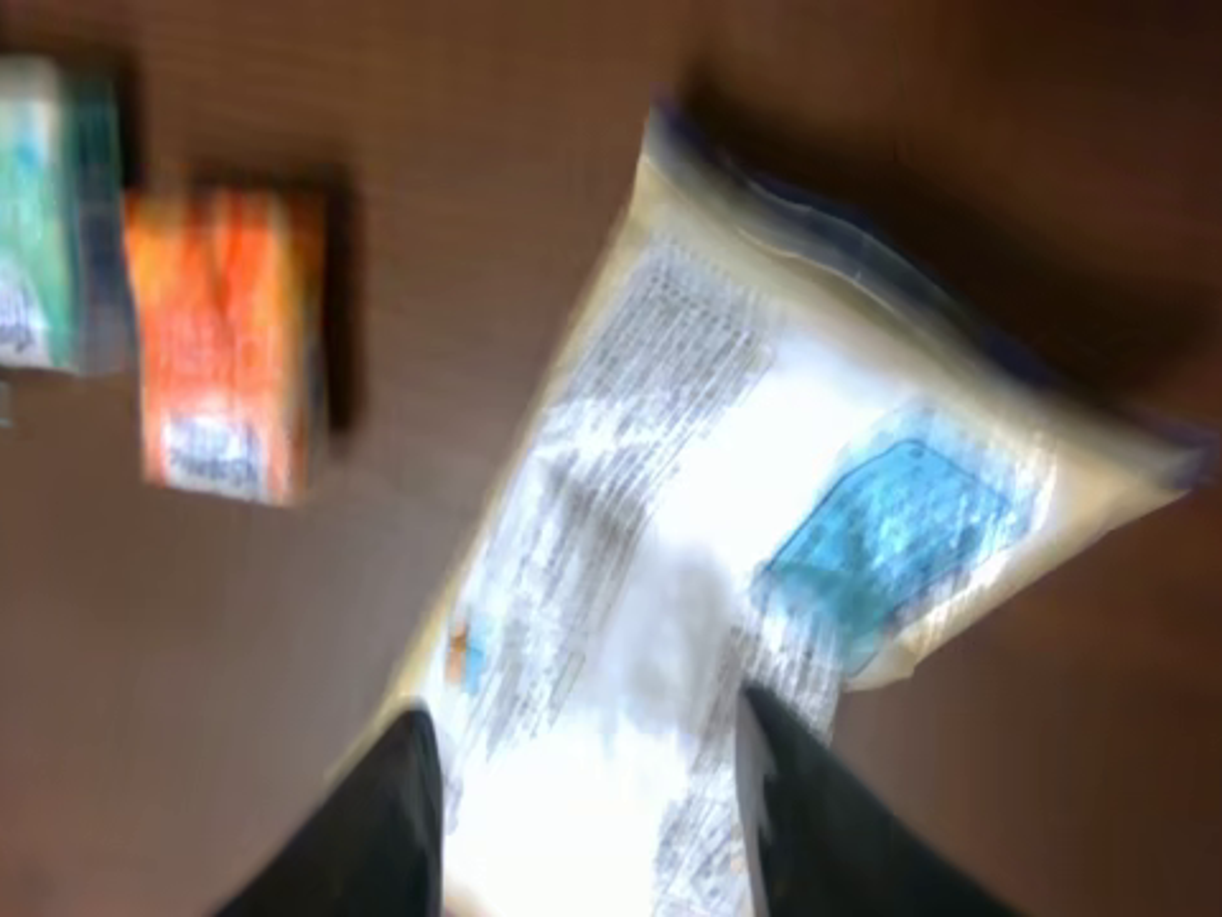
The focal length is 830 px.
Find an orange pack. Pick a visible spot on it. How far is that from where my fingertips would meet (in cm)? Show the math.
Where the fingertips would meet: at (558, 758), depth ≈ 9.5 cm
Orange pack: at (225, 245), depth ≈ 21.1 cm
Forward = object depth − fingertip depth = 21.1 − 9.5 = 11.6 cm
Right of the fingertips ≈ -8.6 cm
Down from the fingertips ≈ -8.8 cm
Distance = √(forward² + right² + down²) = √(11.6² + (-8.6)² + (-8.8)²) = 16.9 cm
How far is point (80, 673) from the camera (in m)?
0.303
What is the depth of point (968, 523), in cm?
17.0
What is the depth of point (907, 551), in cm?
17.6
